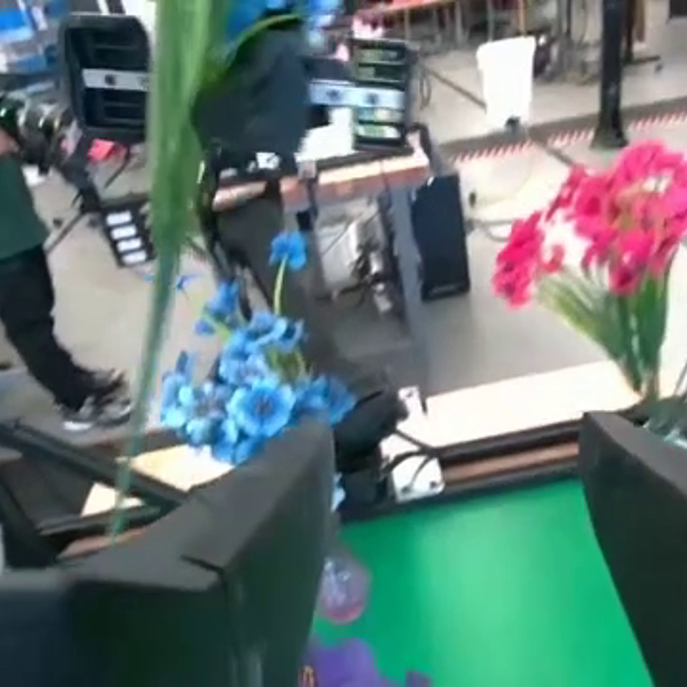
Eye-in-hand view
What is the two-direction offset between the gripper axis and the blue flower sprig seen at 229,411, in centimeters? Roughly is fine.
In the gripper's own frame, pointing the fingers straight at the blue flower sprig seen at 229,411 calls for a shift of 11 cm left and 12 cm down.
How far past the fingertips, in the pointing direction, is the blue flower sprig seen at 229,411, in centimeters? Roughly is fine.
About 24 cm, forward only.
